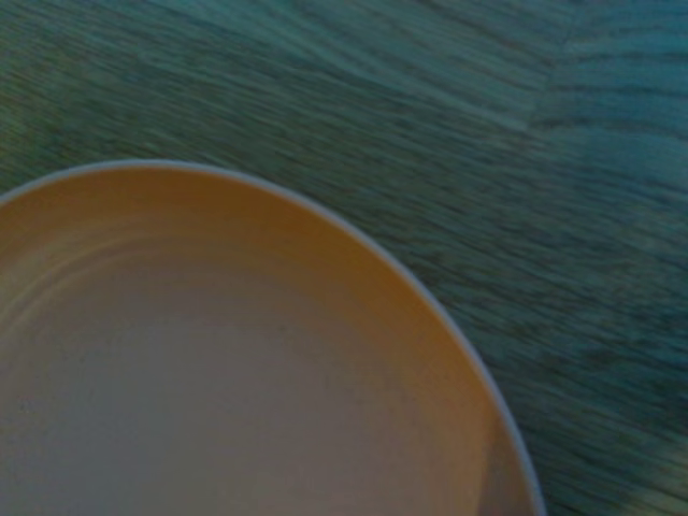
Answer this for the image: the point at (85,312) closer to the camera than the point at (530,459)? True or false?
False

Taking the point at (611,371) as the closer one, how much farther is the point at (125,404), in cm? Tell me briefly.
Around 3.0cm deeper.

distance camera the point at (302,189)
Report lengths in cm. Answer in a sentence.
That's 16.5cm.

